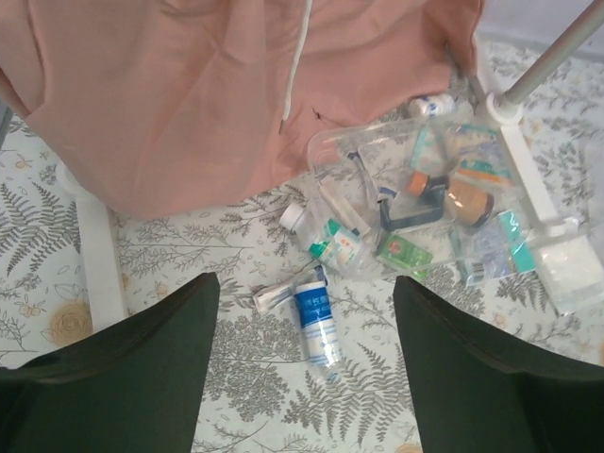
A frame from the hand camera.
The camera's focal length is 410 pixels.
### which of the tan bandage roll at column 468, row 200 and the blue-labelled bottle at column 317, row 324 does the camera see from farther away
The tan bandage roll.

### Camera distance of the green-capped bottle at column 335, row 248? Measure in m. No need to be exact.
Roughly 0.41 m from the viewpoint.

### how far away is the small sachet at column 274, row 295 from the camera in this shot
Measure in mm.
Approximately 422 mm.

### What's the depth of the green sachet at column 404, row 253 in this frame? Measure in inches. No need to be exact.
Approximately 18 in.

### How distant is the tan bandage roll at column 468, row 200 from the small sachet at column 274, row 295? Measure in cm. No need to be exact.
Estimated: 25 cm.

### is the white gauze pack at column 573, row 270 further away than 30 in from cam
nope

